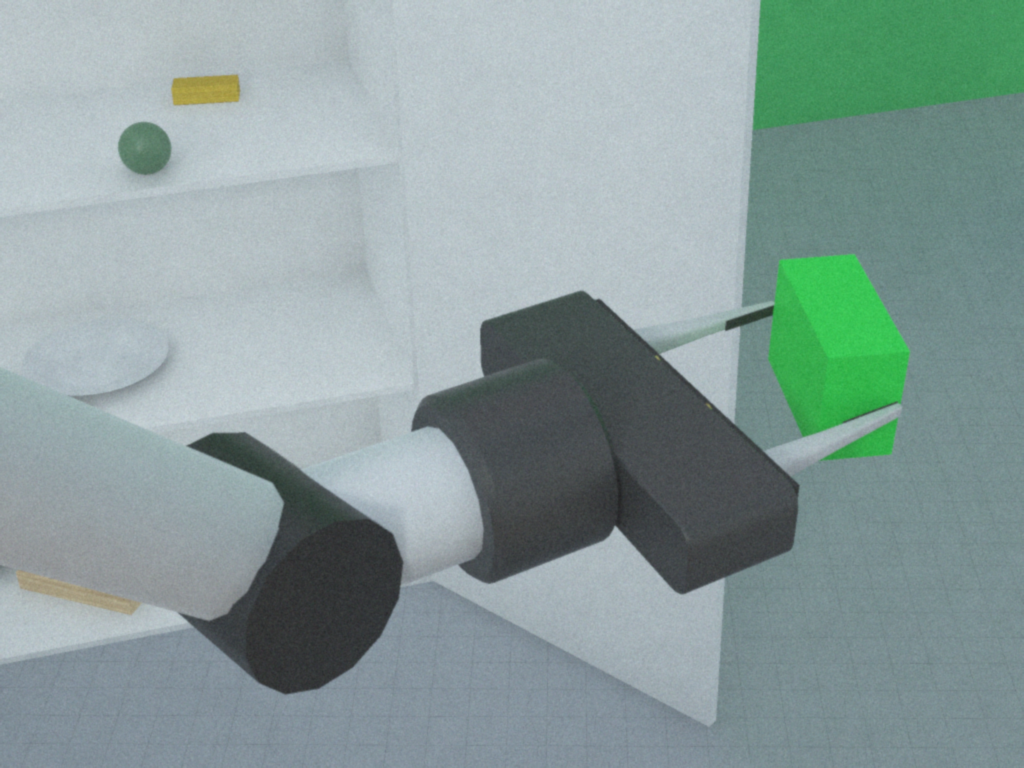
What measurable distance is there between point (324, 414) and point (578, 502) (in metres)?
1.74

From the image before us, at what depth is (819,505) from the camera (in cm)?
220.0

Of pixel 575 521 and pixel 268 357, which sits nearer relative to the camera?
pixel 575 521

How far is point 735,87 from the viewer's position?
1.43 metres

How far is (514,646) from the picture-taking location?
197.6 cm

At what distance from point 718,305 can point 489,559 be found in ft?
3.41

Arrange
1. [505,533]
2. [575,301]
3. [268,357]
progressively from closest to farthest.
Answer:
1. [505,533]
2. [575,301]
3. [268,357]

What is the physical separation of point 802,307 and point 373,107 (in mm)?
1319

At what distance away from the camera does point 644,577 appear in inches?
71.06

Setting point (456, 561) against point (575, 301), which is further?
point (575, 301)

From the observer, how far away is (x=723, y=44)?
141.5 centimetres

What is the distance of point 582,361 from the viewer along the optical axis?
0.60 meters

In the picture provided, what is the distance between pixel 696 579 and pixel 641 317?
1.11m

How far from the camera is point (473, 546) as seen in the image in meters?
0.55

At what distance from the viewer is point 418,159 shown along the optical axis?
1740 millimetres

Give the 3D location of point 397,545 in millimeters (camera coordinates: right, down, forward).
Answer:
(-38, 53, 525)

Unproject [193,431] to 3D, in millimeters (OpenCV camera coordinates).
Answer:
(-444, 66, 2220)

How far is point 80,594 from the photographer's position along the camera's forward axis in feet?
6.69

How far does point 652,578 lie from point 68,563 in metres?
1.41

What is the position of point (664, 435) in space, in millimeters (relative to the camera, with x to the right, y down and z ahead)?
(54, 18, 561)

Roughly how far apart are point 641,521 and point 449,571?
59.71 inches

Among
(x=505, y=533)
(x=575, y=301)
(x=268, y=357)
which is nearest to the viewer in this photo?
(x=505, y=533)
